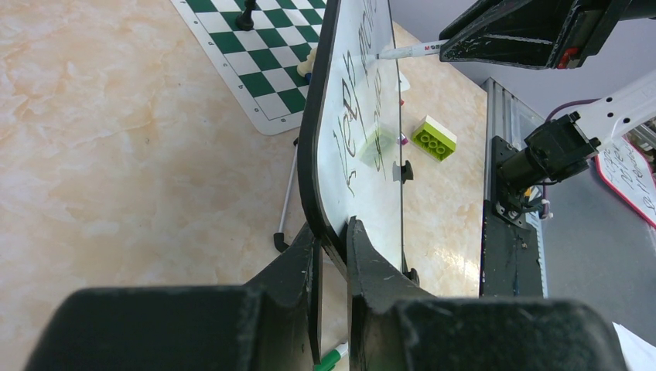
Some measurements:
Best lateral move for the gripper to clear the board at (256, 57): right.
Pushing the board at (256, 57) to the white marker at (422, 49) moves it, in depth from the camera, closer
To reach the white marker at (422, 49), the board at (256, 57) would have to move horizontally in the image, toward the right.
